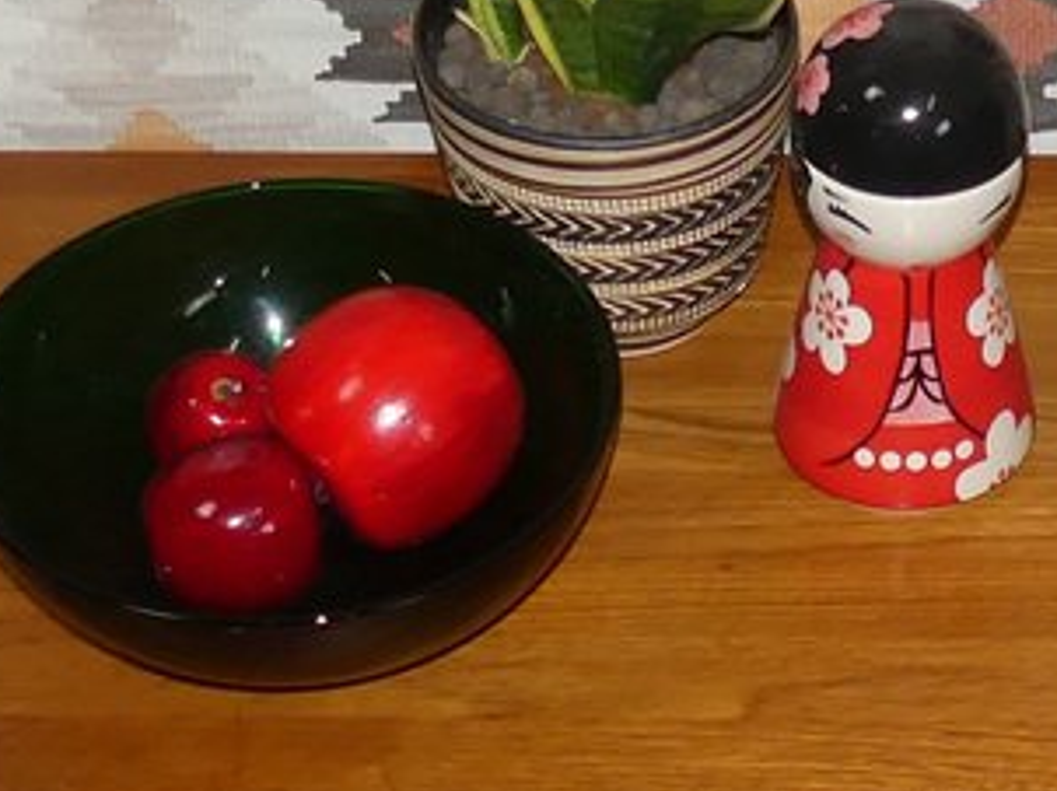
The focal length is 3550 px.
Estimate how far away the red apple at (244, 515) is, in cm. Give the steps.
Edge pixels: (233, 436), (233, 618)
Physical span ~ 7.0 cm
Span in the image = 618 - 436 = 182 px
Depth = focal length * physical span / span in the image = 3550 * 7.0 / 182 = 136.5 cm
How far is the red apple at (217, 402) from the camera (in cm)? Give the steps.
Edge pixels: (149, 411), (270, 410)
Physical span ~ 4.8 cm
Span in the image = sqrt((270 - 149)**2 + (411 - 410)**2) = 121 px
Depth = focal length * physical span / span in the image = 3550 * 4.8 / 121 = 140.8 cm
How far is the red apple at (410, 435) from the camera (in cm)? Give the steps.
Edge pixels: (330, 306), (478, 510)
Physical span ~ 9.8 cm
Span in the image = sqrt((478 - 330)**2 + (510 - 306)**2) = 252 px
Depth = focal length * physical span / span in the image = 3550 * 9.8 / 252 = 138.1 cm
